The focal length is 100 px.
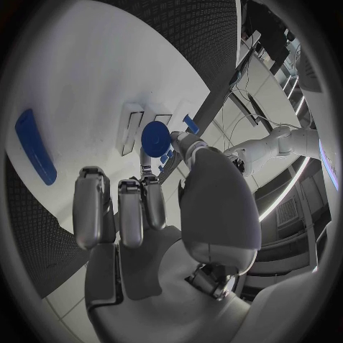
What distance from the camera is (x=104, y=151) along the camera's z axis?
9.9 cm

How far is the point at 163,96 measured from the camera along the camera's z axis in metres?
0.119

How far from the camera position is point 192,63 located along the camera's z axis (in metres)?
0.113

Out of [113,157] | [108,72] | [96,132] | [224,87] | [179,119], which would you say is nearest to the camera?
[108,72]

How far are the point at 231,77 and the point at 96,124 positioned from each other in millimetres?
585

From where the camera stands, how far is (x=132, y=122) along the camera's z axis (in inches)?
3.60

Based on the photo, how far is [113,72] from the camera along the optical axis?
5.2cm

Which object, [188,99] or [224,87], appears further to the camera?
[224,87]

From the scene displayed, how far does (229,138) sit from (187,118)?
1.297 metres

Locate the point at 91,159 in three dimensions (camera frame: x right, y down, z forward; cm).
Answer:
(-9.1, -1.1, 8.7)

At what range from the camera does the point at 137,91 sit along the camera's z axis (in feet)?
0.270

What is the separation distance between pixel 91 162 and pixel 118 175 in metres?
0.073

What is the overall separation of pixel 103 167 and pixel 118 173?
0.146ft

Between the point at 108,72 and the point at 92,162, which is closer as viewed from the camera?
the point at 108,72

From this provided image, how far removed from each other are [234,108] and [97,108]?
1.450 metres

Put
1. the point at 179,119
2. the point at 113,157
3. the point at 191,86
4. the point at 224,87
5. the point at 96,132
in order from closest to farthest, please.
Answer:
the point at 96,132
the point at 113,157
the point at 191,86
the point at 179,119
the point at 224,87

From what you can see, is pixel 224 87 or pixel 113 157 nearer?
pixel 113 157

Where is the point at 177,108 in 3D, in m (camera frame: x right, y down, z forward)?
(0.012, -0.096, 0.172)

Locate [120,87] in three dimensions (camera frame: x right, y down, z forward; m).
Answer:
(-0.044, -0.059, 0.066)

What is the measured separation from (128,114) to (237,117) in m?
1.439

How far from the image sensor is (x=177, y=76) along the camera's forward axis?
109 millimetres

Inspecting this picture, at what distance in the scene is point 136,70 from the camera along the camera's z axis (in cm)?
6.5

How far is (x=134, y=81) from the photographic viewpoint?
7.2 centimetres
